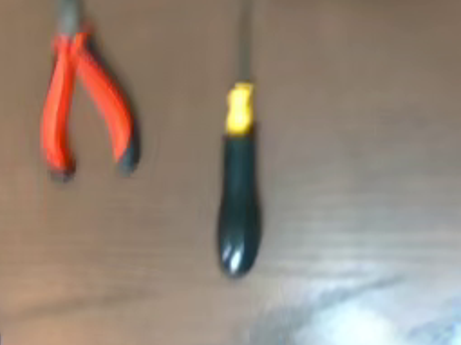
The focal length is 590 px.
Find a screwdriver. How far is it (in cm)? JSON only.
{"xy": [239, 210], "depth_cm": 31.2}
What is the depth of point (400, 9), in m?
0.305
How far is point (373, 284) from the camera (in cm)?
31.5
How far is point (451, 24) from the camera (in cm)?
30.1
